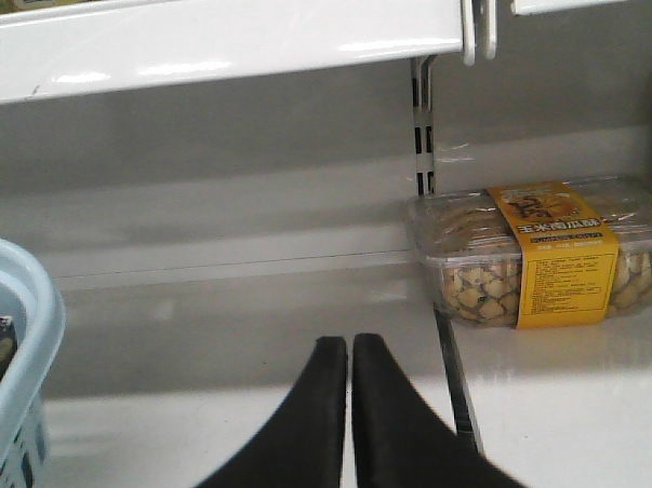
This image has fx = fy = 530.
1. Would the gripper have to move left or right to meet the basket?
Left.
